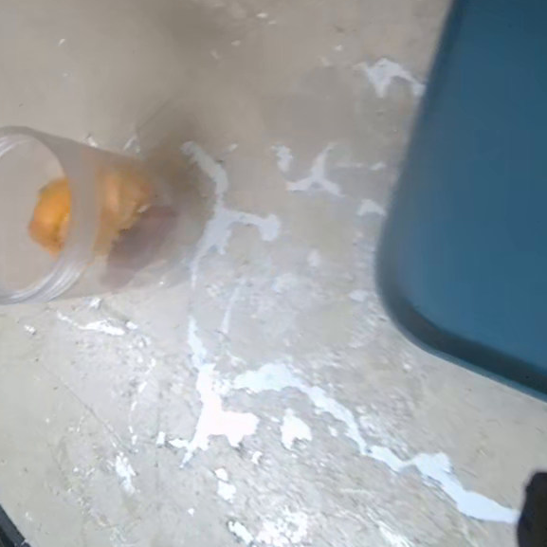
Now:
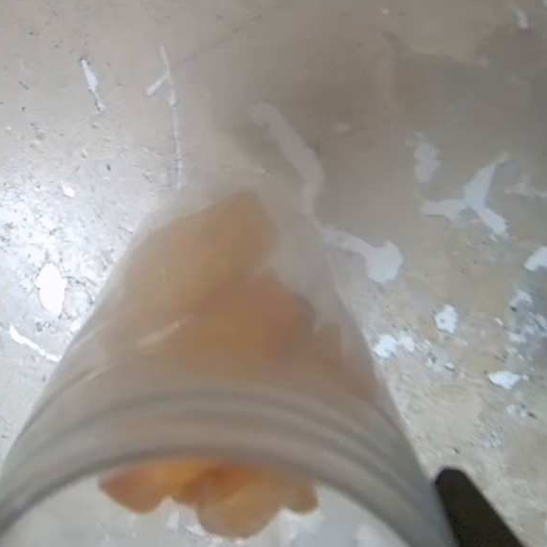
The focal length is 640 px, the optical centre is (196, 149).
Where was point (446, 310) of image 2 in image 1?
[313, 253]
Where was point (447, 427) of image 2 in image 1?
[327, 337]
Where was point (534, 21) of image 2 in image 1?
[332, 61]
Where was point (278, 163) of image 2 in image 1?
[199, 175]
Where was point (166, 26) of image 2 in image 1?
[131, 108]
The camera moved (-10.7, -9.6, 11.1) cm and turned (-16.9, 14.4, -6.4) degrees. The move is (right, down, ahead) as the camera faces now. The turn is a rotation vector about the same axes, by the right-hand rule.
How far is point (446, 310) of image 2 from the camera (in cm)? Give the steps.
In image 1: (313, 253)
Lens distortion: small, but non-square pixels can throw off triangulation
Depth: about 21.3 cm
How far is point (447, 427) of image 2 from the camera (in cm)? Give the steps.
In image 1: (327, 337)
Lens distortion: small, but non-square pixels can throw off triangulation
Depth: about 21.8 cm
